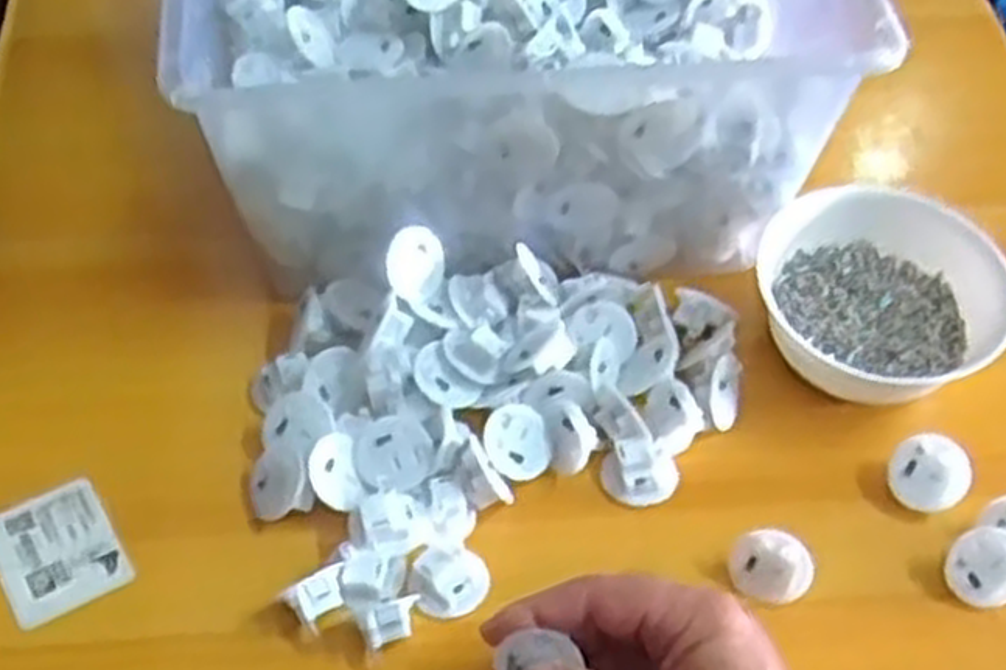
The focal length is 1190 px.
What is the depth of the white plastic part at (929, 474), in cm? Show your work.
Endpoints: (885, 475), (973, 475)
True span ≈ 3.9 cm
Span in the image = 973 − 885 = 88 px
Depth = focal length × true span ÷ span in the image = 1190 × 3.9 ÷ 88 = 52.7 cm
